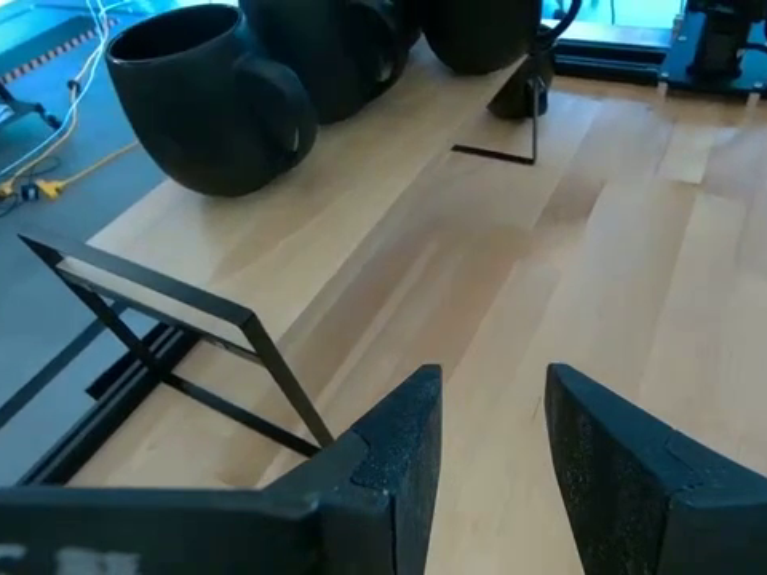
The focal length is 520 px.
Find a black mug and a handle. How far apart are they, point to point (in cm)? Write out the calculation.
Black mug: pixel (218, 104), depth ≈ 31.3 cm
Handle: pixel (274, 93), depth ≈ 31.4 cm
Offset across the image ≈ 3.4 cm
Depth offset = 31.4 - 31.3 = 0.1 cm
Total distance = √(offset across the image² + depth offset²) = √(3.4² + 0.1²) = 3.4 cm
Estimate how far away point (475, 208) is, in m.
0.56
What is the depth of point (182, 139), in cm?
32.3
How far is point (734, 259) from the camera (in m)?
0.47
